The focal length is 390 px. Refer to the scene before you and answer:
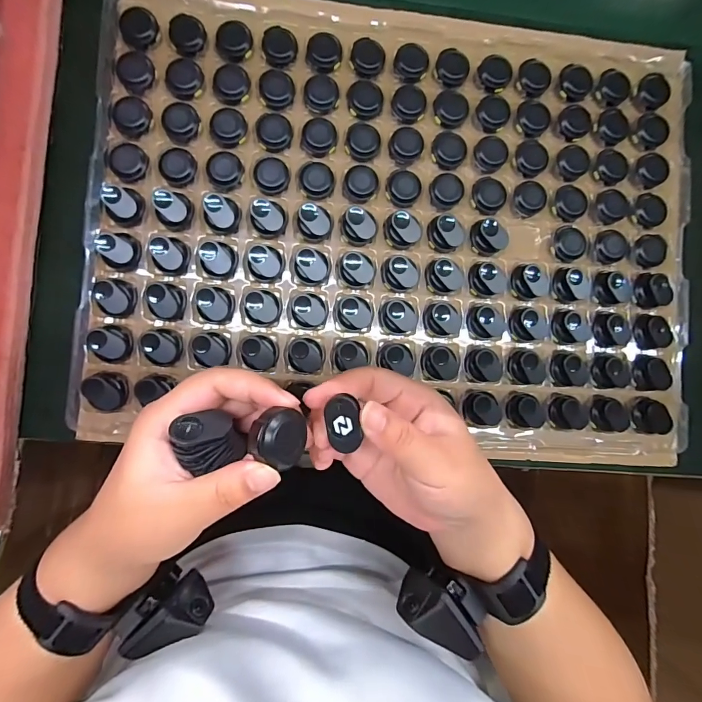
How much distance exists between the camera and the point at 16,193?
0.28 meters

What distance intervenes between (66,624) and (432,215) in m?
0.36

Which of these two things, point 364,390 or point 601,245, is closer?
point 364,390

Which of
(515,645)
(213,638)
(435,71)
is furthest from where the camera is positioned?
(435,71)

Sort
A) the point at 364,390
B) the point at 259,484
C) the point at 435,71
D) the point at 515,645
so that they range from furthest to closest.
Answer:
the point at 435,71, the point at 515,645, the point at 364,390, the point at 259,484

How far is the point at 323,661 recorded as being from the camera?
23.7 cm

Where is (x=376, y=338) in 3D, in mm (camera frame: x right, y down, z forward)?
(22, -12, 325)

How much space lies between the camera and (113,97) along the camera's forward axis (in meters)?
0.30

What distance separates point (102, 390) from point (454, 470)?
0.26 m

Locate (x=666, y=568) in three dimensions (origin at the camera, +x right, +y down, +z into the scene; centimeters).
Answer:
(62.3, 42.6, 80.5)

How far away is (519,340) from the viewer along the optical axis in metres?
0.34

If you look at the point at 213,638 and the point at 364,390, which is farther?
the point at 213,638

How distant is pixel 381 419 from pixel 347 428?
0.02 m

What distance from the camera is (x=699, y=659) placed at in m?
0.76

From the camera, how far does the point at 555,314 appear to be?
339 millimetres

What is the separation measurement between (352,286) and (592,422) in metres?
0.24

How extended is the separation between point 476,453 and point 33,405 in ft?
1.10

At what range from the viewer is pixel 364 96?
12.65 inches

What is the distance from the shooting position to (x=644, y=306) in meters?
0.35

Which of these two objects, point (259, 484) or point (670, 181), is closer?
point (259, 484)

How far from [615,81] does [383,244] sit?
261 mm

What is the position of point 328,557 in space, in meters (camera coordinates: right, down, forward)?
(-0.019, 0.173, 0.342)

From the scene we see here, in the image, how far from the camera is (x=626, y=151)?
1.137ft
